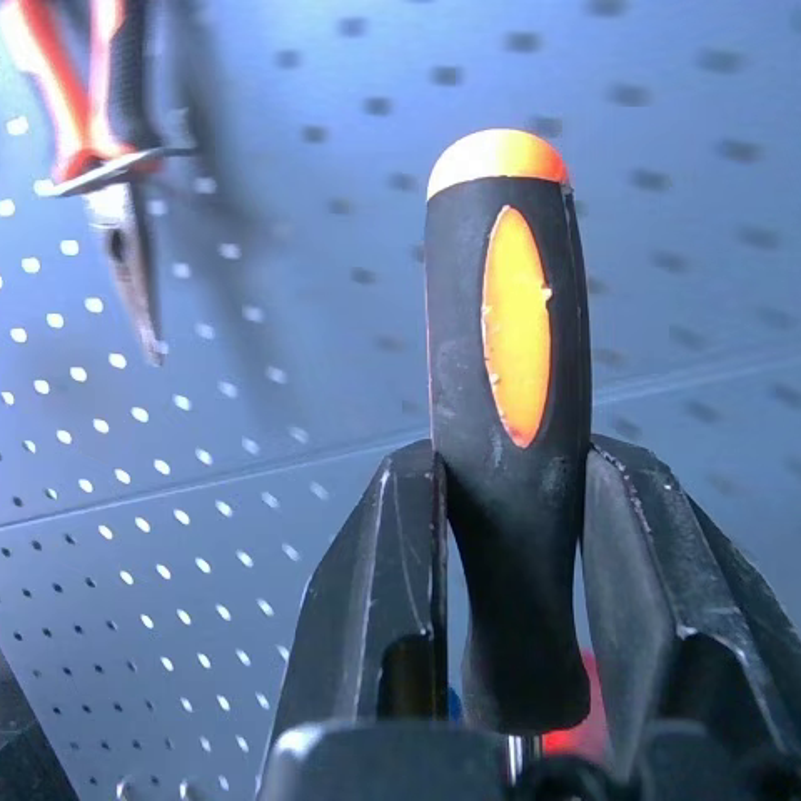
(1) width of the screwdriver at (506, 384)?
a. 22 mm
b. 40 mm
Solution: a
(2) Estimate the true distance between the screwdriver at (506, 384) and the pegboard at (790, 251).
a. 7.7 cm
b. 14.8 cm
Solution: b
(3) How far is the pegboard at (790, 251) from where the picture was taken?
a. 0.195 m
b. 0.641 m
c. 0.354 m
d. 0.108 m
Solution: a
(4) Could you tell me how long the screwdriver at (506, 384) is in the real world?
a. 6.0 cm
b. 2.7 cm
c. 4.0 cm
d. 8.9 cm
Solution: d
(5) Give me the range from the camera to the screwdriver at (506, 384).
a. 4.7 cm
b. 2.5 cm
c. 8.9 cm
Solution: c
